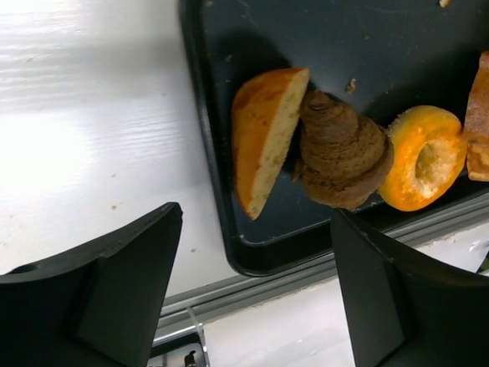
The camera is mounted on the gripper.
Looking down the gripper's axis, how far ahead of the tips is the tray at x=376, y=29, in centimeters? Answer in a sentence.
The axial distance from the jaws to the tray at x=376, y=29 is 14 centimeters.
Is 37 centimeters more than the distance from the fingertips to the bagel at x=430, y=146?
Yes
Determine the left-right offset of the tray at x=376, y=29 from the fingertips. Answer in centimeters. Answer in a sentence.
Seen from the wrist camera, the tray at x=376, y=29 is offset from the fingertips by 8 centimeters right.
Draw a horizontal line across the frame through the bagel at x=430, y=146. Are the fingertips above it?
No.
